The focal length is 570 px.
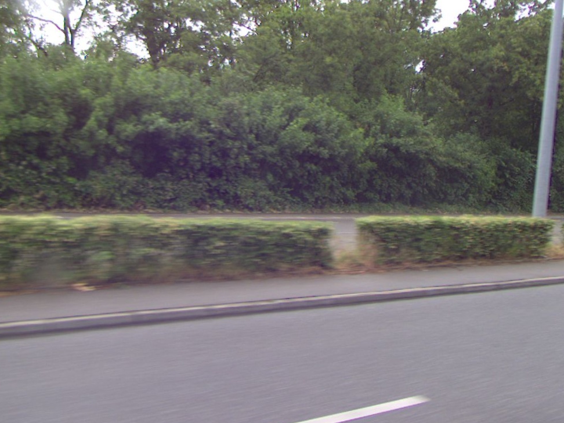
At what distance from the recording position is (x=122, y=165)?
2496 centimetres

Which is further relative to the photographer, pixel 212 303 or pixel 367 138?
pixel 367 138

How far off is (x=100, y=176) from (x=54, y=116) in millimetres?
3475

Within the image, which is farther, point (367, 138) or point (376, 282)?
point (367, 138)

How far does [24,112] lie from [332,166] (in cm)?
1811

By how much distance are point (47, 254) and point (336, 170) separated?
1105 inches

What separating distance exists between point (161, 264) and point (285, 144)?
2176 centimetres

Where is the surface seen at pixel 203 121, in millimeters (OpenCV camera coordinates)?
(-3758, -4110, 26867)

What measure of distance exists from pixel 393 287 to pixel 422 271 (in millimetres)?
1942

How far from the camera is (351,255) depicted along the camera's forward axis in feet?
35.5

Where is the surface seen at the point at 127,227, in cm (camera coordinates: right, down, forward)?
(-222, 22, 800)

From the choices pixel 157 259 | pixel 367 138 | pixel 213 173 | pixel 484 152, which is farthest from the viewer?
pixel 484 152

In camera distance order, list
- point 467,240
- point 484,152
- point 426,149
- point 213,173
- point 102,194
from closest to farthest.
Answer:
point 467,240, point 102,194, point 213,173, point 426,149, point 484,152

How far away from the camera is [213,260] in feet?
29.5

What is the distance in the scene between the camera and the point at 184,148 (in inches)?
1047

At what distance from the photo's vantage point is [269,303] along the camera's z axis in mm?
7680

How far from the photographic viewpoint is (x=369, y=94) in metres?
40.0

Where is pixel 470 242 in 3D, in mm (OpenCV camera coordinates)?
(4095, 654, 13125)

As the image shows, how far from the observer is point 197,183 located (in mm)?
27403

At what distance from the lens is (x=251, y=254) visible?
9.35m

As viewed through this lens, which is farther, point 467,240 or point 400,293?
point 467,240

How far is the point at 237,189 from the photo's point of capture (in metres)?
28.6

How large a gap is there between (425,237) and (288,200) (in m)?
20.4
